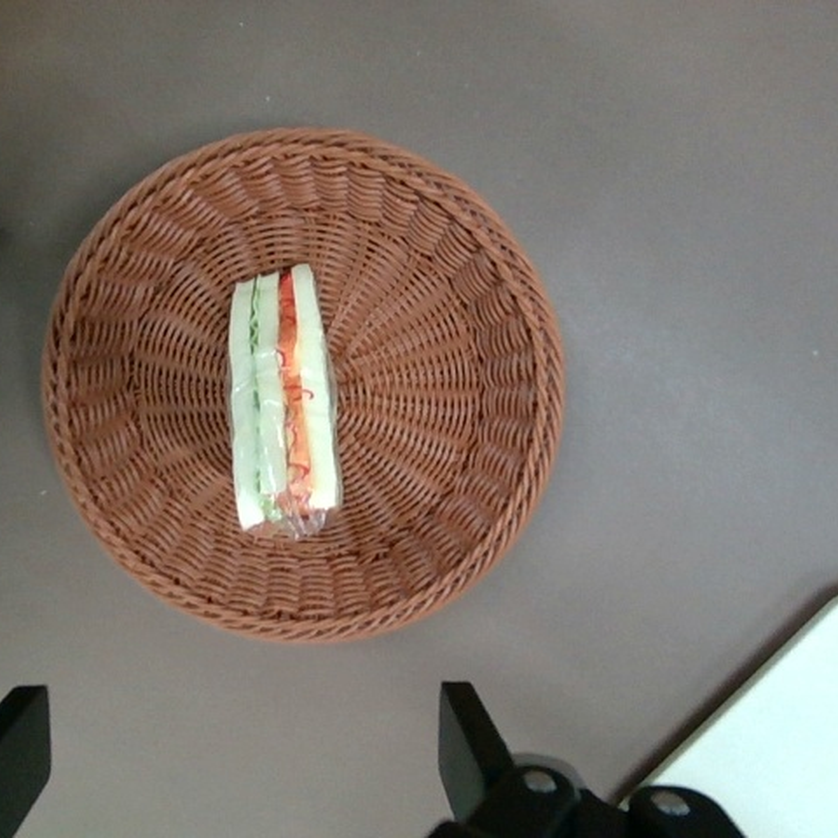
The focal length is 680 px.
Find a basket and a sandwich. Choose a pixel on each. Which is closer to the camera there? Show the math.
Basket: at (461, 508), depth ≈ 41.7 cm
Sandwich: at (283, 404), depth ≈ 33.3 cm
Comparison: 33.3 < 41.7
Closer to the camera: sandwich
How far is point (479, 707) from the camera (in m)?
0.133
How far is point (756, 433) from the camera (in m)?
0.432
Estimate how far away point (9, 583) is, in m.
0.468
